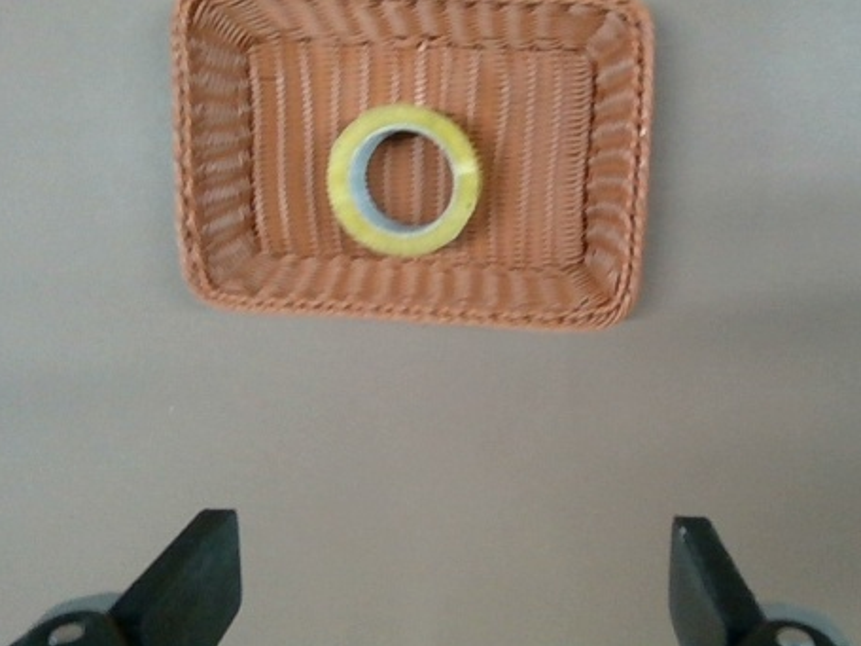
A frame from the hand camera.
The tape — left of the gripper or not? (yes/no)

yes

For the tool to point directly at the tape, does it move up or down in the camera picture?

up

The tape: how far in front of the fingers, along the direction the hand points? [m] Digits only.

0.39

